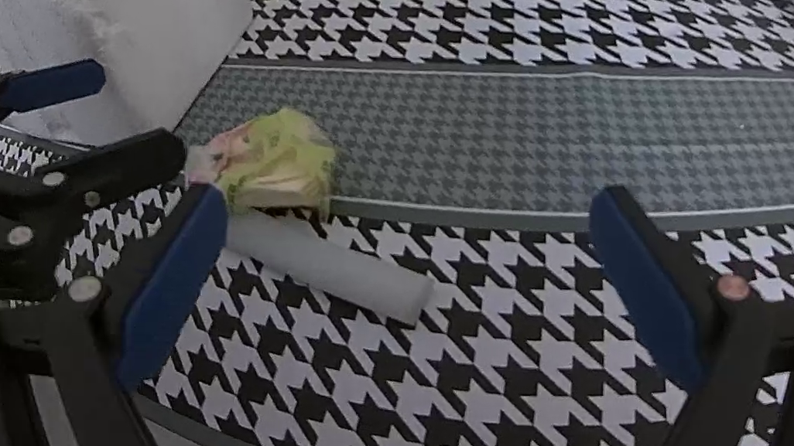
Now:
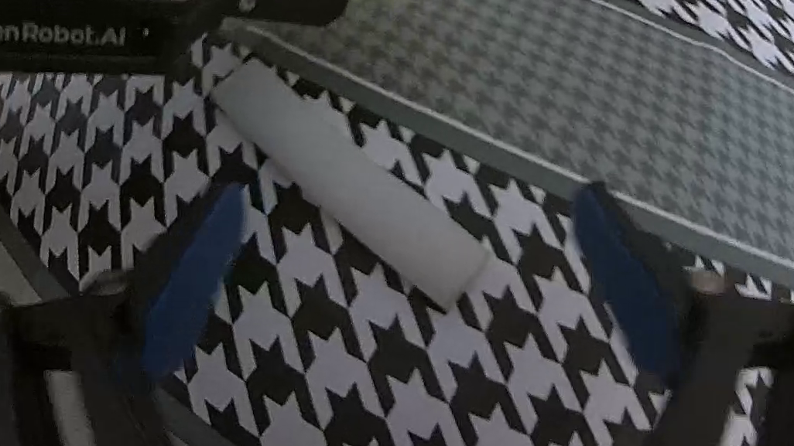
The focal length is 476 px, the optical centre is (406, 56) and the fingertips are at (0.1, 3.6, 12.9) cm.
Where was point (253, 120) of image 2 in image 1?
[247, 243]
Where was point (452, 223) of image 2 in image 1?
[401, 268]
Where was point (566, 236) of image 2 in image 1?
[488, 253]
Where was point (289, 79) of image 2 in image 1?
[262, 208]
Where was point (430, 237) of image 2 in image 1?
[388, 282]
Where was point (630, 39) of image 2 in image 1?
[509, 94]
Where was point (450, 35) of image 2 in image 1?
[368, 141]
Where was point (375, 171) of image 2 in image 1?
[339, 251]
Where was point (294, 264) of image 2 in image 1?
[302, 328]
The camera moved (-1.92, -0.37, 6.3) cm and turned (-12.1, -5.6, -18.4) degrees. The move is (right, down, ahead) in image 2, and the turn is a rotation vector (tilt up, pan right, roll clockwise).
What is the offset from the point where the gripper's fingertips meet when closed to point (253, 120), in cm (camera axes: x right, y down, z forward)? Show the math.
Match in image 1: (247, 243)
Lens distortion: too large to triangulate
Depth ≈ 15.4 cm
Right of the camera ≈ -5.2 cm
Down from the camera ≈ 2.2 cm
Offset = (right, down, depth) − fingertips = (-5.2, 2.2, 15.4) − (0.1, 3.6, 12.9) = (-5.3, -1.4, 2.5) cm
Is that point where the fingertips would close? no
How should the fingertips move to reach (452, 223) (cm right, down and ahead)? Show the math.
Match in image 1: (401, 268)
Lens distortion: too large to triangulate
Depth ≈ 12.9 cm
Right of the camera ≈ 1.3 cm
Down from the camera ≈ 4.8 cm
Offset = (right, down, depth) − fingertips = (1.3, 4.8, 12.9) − (0.1, 3.6, 12.9) = (1.2, 1.2, 0.0) cm
Is that point where the fingertips would close? maybe
